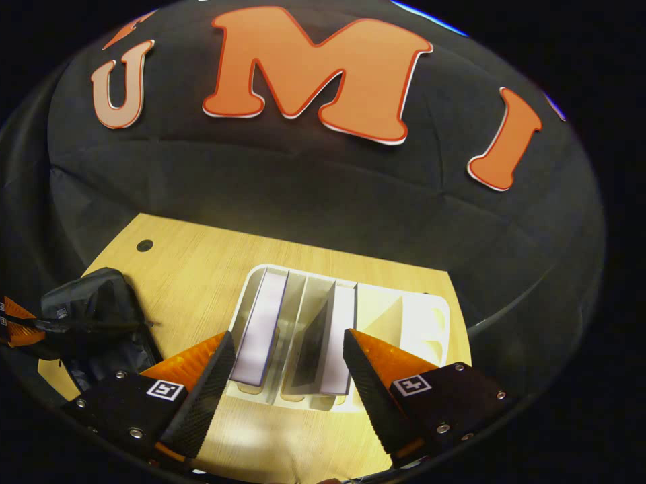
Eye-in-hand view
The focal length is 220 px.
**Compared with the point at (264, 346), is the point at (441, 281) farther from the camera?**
yes

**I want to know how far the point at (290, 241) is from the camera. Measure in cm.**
roughly 61.2 cm

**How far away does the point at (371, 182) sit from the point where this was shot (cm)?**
roughly 41.6 cm

